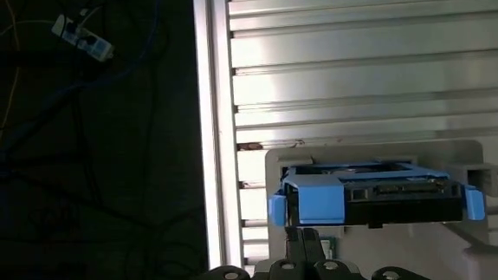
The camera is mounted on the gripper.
which direction does the white power strip have to move sideways to be centered in the pic? Answer: right
Is the white power strip more than 0.1 m wide from edge to edge? Answer: no
